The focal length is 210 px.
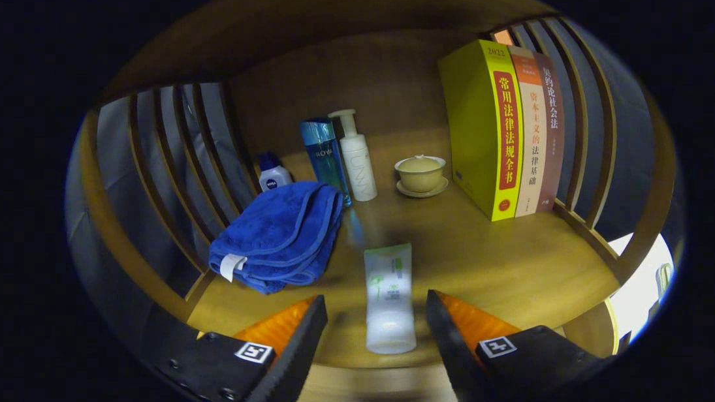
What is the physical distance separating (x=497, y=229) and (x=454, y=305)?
211 millimetres

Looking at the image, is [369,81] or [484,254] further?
[369,81]

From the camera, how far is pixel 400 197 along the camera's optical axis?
41.7 cm

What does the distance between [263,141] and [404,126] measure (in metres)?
0.312

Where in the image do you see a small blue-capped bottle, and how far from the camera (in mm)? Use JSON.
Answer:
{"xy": [273, 173], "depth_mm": 430}

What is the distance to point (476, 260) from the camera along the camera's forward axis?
0.222m

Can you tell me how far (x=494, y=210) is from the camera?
0.878 ft

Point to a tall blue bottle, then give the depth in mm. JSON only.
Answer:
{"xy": [324, 156], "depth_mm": 378}

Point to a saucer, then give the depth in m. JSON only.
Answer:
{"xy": [431, 192], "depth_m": 0.371}

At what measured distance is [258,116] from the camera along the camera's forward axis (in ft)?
1.347

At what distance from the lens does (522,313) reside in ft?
0.443

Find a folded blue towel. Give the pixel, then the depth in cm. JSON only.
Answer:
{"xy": [281, 235], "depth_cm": 26.3}

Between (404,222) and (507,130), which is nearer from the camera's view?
(507,130)

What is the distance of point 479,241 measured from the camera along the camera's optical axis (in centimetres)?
25.0

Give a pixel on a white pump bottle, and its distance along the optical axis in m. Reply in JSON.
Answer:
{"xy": [356, 156], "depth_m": 0.403}

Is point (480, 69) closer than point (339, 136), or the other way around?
point (480, 69)

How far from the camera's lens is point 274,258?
239 millimetres

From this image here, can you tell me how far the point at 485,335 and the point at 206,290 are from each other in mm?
381

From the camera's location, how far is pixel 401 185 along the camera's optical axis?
0.422m

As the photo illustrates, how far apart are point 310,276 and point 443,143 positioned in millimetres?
381

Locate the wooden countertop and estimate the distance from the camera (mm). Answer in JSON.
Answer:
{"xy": [506, 264], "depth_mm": 201}

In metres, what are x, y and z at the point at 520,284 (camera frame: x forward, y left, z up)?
(0.168, -0.179, -0.103)

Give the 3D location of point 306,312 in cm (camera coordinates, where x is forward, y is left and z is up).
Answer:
(11.8, 3.5, -8.1)
